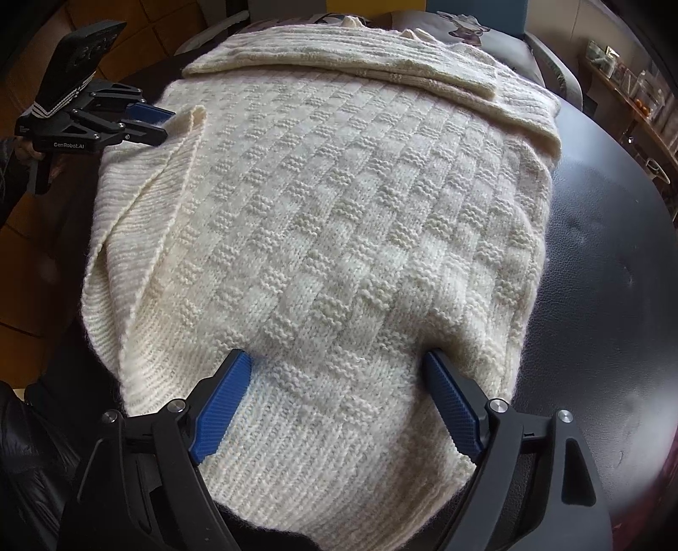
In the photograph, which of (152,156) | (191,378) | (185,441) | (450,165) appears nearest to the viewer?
(185,441)

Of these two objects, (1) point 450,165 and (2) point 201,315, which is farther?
(1) point 450,165

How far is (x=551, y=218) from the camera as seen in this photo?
137 mm

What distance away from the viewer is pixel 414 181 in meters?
0.141

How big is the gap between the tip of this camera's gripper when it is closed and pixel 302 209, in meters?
0.079

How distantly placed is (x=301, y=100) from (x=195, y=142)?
0.095m

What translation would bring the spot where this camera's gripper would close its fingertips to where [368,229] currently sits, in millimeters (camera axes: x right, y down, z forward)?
(17, -64, 1)

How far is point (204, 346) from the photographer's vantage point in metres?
0.115

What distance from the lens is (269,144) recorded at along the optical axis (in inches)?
6.27

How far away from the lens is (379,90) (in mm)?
180

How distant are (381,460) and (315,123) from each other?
21.0 cm

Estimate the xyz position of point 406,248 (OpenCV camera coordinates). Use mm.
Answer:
(36, -18, 125)

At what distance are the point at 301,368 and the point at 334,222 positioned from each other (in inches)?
2.93

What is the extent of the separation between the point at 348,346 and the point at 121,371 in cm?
12.8

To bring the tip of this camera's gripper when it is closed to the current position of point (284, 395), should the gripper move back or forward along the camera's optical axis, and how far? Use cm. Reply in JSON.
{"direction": "back", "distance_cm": 2.4}

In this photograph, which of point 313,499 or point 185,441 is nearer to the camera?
point 185,441

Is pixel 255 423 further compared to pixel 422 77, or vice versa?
pixel 422 77

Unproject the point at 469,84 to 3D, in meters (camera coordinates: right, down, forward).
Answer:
(0.125, -0.182, 0.160)

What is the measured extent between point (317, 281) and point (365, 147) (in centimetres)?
9.6

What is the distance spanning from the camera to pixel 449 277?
0.117 metres

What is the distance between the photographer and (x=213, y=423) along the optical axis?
0.238 ft

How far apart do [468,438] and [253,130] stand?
0.726ft

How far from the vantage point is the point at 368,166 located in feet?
0.477

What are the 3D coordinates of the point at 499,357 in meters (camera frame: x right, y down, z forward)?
(0.078, 0.035, 0.100)

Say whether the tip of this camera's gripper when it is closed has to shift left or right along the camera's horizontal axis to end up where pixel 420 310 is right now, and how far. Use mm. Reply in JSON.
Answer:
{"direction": "right", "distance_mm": 39}

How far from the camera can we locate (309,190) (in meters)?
0.142

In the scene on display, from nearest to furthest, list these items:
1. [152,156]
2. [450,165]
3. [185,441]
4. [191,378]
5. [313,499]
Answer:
1. [185,441]
2. [313,499]
3. [191,378]
4. [450,165]
5. [152,156]
